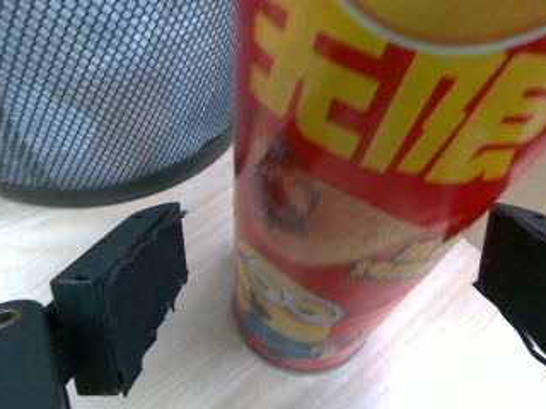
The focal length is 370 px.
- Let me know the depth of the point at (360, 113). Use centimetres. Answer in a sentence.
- The camera sees the point at (360, 113) at a depth of 5.1 cm.
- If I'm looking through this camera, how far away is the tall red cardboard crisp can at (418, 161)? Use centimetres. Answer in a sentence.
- Measured from the camera, the tall red cardboard crisp can at (418, 161) is 5.3 cm away.
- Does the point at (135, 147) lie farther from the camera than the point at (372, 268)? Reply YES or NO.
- YES
